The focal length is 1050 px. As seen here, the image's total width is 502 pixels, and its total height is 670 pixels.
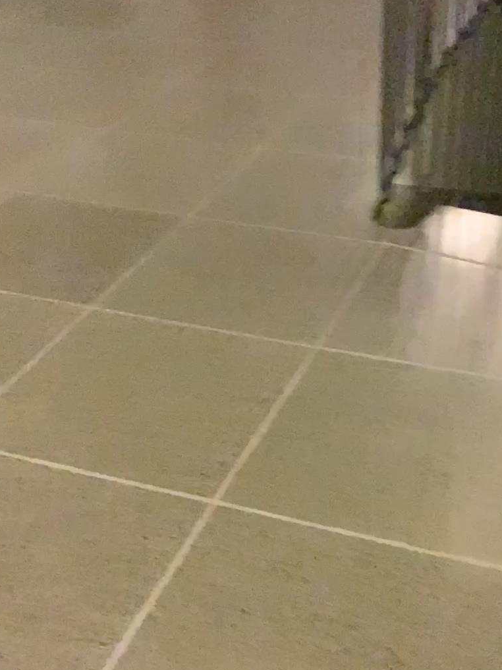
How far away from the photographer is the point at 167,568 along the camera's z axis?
2067mm

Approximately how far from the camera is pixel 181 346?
9.19ft

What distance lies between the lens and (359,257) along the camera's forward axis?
322cm

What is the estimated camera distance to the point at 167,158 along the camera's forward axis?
13.1 ft

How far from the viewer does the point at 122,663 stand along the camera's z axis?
187 cm

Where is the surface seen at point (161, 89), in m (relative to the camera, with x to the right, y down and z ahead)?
(-0.40, -1.10, 4.69)

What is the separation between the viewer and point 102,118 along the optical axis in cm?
438

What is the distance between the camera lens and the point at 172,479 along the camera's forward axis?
7.60ft

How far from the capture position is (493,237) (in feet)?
10.8

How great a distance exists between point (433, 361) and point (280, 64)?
264cm

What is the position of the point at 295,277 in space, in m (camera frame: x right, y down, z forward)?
(0.13, -0.17, 3.12)

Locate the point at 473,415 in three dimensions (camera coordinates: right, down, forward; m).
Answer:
(0.52, 0.19, 2.47)

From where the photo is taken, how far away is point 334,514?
2.19 meters

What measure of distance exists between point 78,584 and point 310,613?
46cm
